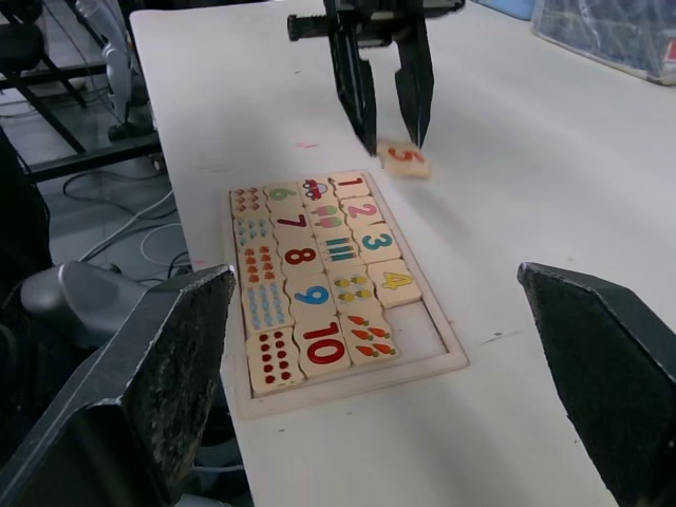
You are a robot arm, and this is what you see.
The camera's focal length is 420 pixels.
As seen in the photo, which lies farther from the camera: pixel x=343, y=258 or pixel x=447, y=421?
Pixel x=343, y=258

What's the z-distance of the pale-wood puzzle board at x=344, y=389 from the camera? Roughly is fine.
22 centimetres

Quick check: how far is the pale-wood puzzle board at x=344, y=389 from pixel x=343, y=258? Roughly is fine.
10 centimetres

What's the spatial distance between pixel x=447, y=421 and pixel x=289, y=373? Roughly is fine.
9 centimetres

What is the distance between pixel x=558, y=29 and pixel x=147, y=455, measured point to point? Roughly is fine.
71 centimetres

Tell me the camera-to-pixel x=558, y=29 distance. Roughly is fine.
58 centimetres

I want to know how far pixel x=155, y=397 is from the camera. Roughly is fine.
6 centimetres

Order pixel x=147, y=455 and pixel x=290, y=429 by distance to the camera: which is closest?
Pixel x=147, y=455

